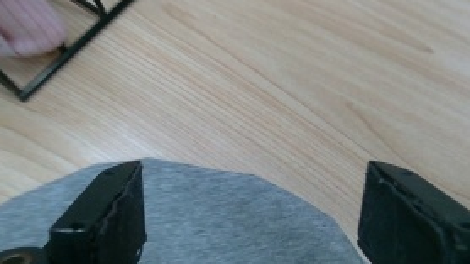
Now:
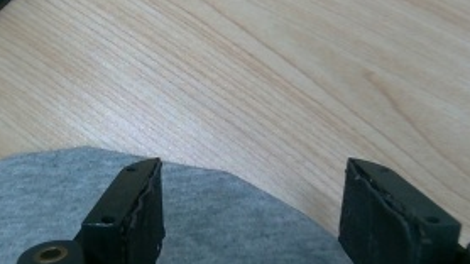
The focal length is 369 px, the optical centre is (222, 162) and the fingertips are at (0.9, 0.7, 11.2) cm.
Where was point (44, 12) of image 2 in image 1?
[106, 59]
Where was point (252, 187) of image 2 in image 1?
[272, 185]
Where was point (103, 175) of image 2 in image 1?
[163, 178]
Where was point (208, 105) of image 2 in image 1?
[234, 128]
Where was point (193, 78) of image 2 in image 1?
[222, 108]
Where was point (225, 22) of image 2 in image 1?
[243, 67]
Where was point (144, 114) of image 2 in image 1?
[187, 134]
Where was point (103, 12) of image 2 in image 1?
[151, 59]
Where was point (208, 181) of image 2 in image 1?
[240, 182]
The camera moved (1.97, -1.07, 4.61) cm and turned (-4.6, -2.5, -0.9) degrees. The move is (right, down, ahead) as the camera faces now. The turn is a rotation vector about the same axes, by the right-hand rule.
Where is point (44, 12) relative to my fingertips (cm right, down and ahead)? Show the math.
Same point in image 1: (106, 59)
Lens distortion: small
Corrected for the turn = (106, 59) rotated by (4.6, 2.5, 0.9) degrees = (123, 26)
Shift in x = 123 - 44 = 79 px
Pixels from centre = 123 - 222 = -99 px
Depth = (focal length * move right - pixels from centre * move ahead) / shift = (369 * 1.97 - (-99) * 4.61) / 79 = (726.93 - (-456.39)) / 79 = 1183.32 / 79 = 15.0 cm
Right of the camera = (x - centre x) * depth / focal length = (44 - 222) * 15.0 / 369 = -7.2 cm
Down from the camera = (y - centre y) * depth / focal length = (12 - 162) * 15.0 / 369 = -6.1 cm
From the fingertips = (right, down, depth) - fingertips = (-7.2, -6.1, 15.0) - (0.9, 0.7, 11.2) = (-8.1, -6.8, 3.8) cm
Between the fingers? no
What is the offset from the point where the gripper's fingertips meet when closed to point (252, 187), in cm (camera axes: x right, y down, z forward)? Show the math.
Same point in image 1: (272, 185)
Lens distortion: small
Corrected for the turn = (272, 185) rotated by (4.6, 2.5, 0.9) degrees = (288, 156)
Shift in x = 288 - 252 = 36 px
Pixels from centre = 288 - 222 = 66 px
Depth = (focal length * move right - pixels from centre * move ahead) / shift = (369 * 1.97 - 66 * 4.61) / 36 = (726.93 - 304.26) / 36 = 422.67 / 36 = 11.7 cm
Right of the camera = (x - centre x) * depth / focal length = (252 - 222) * 11.7 / 369 = 1.0 cm
Down from the camera = (y - centre y) * depth / focal length = (187 - 162) * 11.7 / 369 = 0.8 cm
From the fingertips = (right, down, depth) - fingertips = (1.0, 0.8, 11.7) - (0.9, 0.7, 11.2) = (0.1, 0.1, 0.5) cm
Between the fingers? yes
